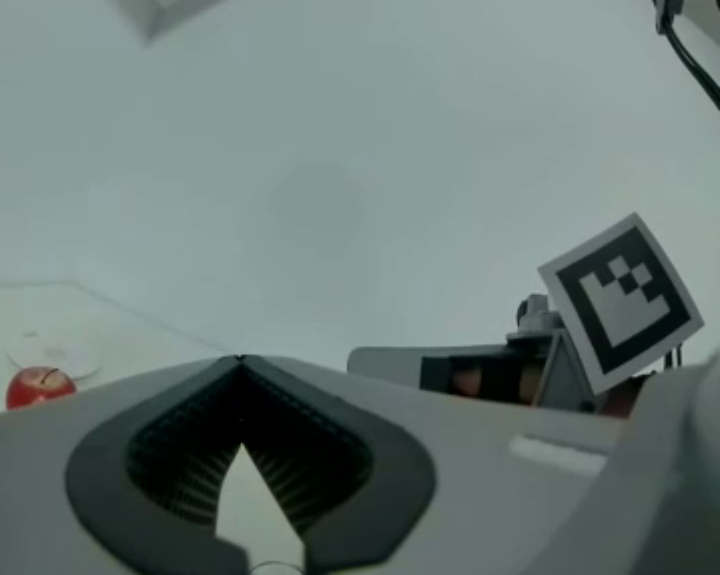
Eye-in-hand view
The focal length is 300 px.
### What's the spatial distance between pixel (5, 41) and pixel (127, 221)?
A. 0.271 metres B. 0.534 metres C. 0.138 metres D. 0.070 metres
B.

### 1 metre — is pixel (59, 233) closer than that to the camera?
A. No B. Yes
B.

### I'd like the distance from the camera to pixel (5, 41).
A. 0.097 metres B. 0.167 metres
B.

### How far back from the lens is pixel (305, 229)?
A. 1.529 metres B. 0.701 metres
B.

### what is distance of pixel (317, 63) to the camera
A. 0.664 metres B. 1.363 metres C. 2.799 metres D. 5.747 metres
A.

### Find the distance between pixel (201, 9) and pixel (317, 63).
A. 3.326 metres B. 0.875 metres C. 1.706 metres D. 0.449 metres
D.

